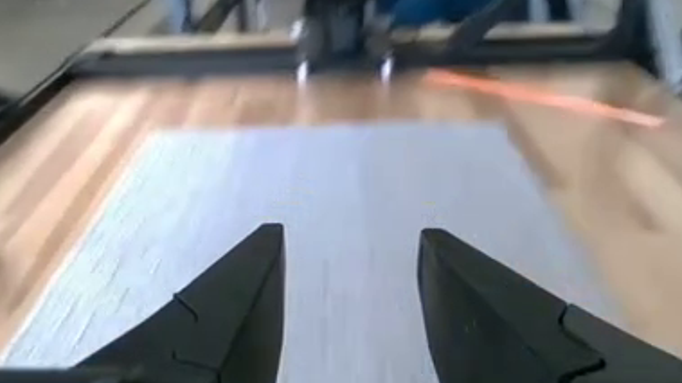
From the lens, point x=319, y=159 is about 53.9 cm away.
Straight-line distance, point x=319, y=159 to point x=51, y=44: 388.1 cm.
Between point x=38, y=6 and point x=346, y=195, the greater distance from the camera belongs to point x=38, y=6.
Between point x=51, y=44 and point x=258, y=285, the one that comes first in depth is point x=258, y=285.
